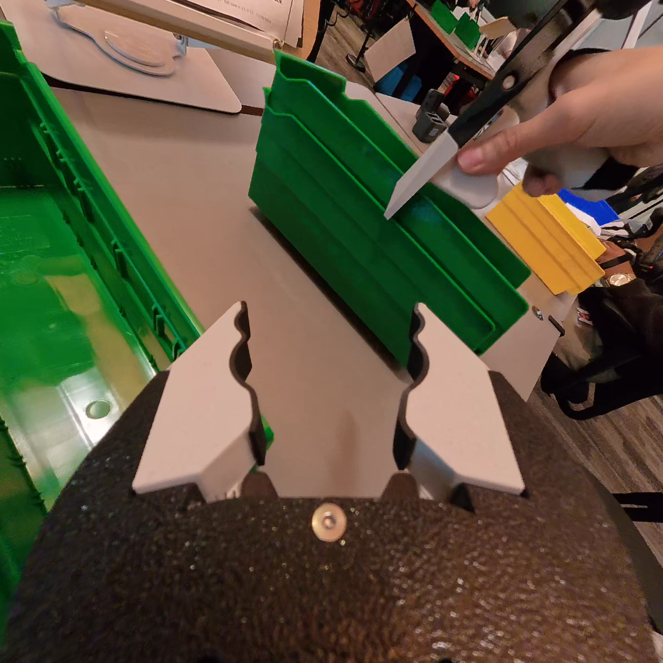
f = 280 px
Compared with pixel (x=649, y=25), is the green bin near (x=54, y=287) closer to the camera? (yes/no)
yes
